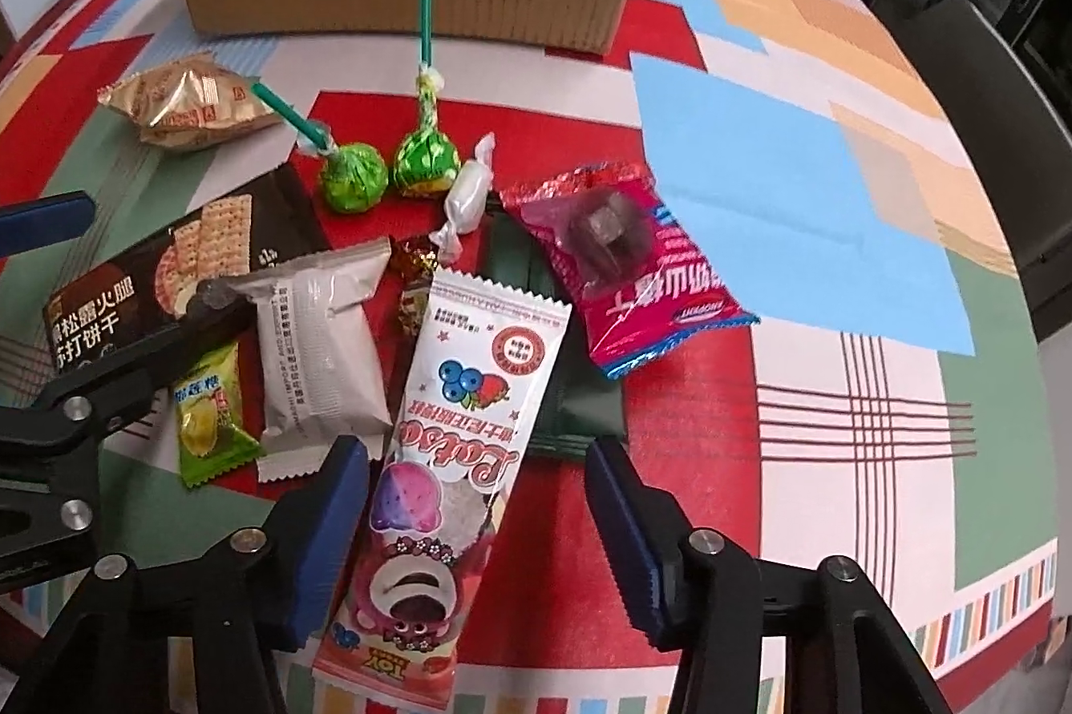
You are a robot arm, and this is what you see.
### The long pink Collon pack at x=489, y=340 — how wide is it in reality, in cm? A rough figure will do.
Close to 3 centimetres.

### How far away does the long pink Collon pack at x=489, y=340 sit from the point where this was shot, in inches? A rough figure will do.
The camera is 5 inches from the long pink Collon pack at x=489, y=340.

